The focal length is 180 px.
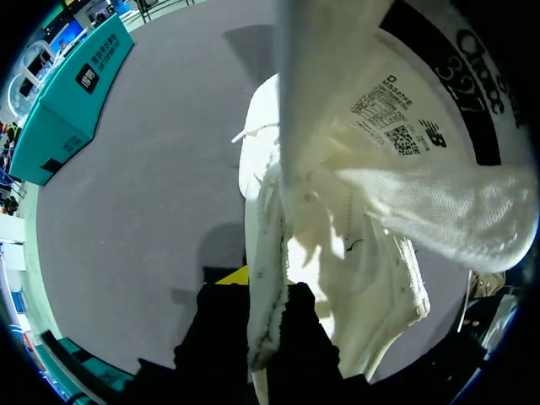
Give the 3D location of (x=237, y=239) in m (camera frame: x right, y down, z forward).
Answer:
(-0.024, 0.033, 0.155)

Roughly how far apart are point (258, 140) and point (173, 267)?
151 mm

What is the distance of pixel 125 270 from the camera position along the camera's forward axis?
0.486 ft

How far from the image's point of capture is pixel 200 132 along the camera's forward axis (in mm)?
175

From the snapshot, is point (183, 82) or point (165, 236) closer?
point (165, 236)

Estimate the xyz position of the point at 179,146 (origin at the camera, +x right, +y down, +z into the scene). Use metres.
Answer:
(-0.092, -0.061, 0.172)

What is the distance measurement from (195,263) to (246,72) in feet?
0.775

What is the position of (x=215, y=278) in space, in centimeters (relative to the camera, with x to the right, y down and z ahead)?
(-4.5, 7.0, 14.9)

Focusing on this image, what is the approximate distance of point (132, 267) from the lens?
149 millimetres

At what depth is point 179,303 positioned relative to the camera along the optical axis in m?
0.143

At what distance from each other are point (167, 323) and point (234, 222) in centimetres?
13.8

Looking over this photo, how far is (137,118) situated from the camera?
0.600 feet

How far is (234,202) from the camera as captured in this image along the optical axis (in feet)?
0.529

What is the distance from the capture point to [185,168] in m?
0.168

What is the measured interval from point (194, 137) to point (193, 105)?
5.0 cm

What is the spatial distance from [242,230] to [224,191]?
0.040 meters

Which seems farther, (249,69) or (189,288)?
(249,69)

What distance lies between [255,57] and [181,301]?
1.059ft

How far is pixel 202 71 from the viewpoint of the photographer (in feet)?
0.640

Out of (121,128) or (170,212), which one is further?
(121,128)

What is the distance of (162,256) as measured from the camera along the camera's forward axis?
152 mm
